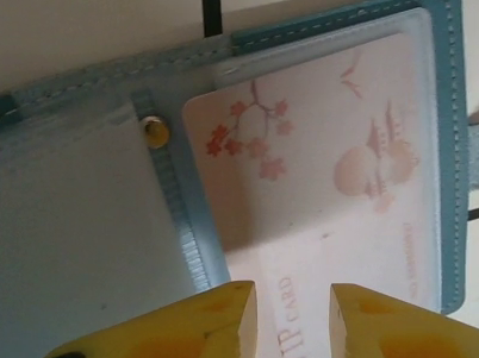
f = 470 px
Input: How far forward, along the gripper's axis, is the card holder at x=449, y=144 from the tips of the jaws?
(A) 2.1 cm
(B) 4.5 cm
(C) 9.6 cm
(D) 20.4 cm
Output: B
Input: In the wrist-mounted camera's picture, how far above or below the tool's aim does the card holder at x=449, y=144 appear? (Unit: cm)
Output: Up: 1.3 cm.
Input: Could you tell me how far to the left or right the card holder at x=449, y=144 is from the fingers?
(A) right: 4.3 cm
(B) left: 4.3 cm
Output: A
